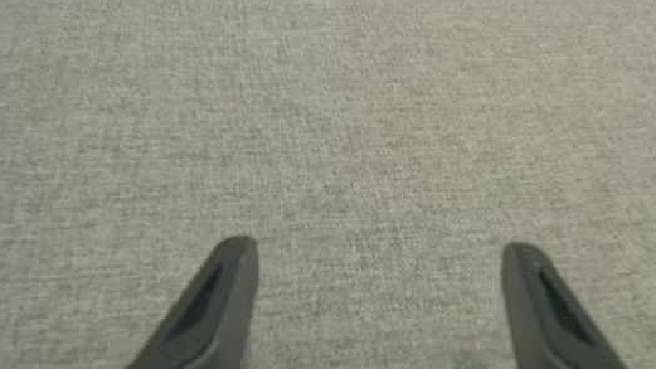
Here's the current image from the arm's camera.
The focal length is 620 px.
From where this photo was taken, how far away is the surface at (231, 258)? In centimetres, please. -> Around 9.4cm.
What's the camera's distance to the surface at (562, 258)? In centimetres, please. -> Somewhere near 13.4cm.
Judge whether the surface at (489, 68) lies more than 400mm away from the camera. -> No.
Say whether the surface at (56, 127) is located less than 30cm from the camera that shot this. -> Yes.
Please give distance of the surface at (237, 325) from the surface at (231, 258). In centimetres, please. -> Just about 1.1cm.
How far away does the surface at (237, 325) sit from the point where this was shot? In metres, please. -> Looks like 0.087m.
